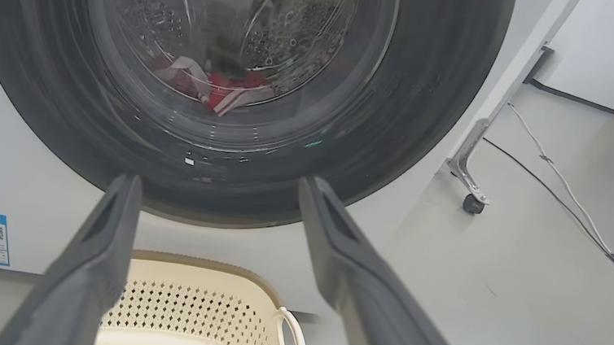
* **depth reading for pixel 585,161:** 215.4 cm.
* **pixel 389,216 z-depth:** 56.8 cm.
* **pixel 317,17 depth:** 43.5 cm.
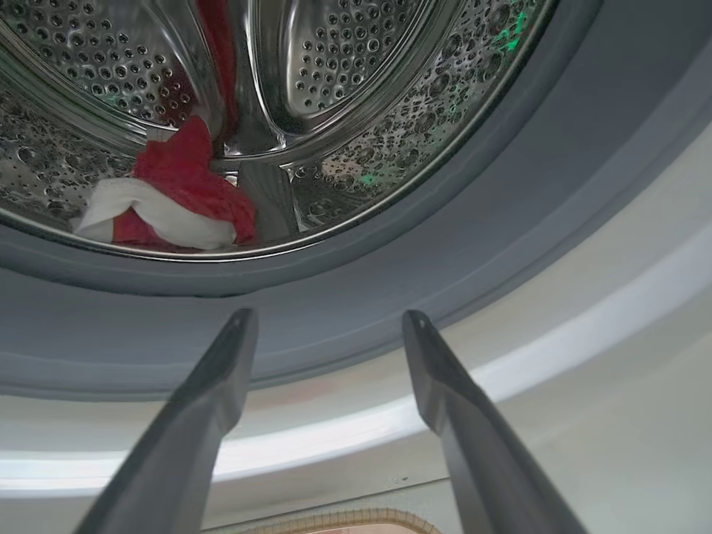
* **depth reading for the grey seal at 381,275:** 16.0 cm.
* **pixel 78,342 z-depth:** 13.3 cm.
* **pixel 616,149 depth:** 11.2 cm.
